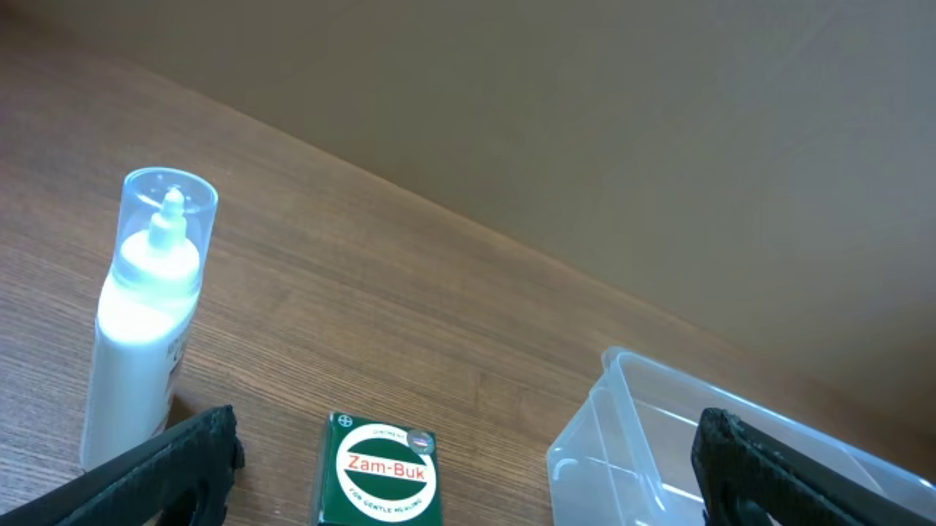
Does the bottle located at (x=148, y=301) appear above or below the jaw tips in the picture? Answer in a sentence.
The bottle located at (x=148, y=301) appears above the jaw tips in the picture.
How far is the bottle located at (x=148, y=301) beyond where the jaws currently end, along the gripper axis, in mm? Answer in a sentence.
The gripper's remaining advance to be level with the bottle located at (x=148, y=301) is 67 mm.
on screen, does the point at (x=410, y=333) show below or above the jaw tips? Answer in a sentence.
The point at (x=410, y=333) appears above the jaw tips in the image.
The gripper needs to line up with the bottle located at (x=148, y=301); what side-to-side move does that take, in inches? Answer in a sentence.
The sideways correction needed to align the end effector with the bottle located at (x=148, y=301) is 4.3 in to the left.
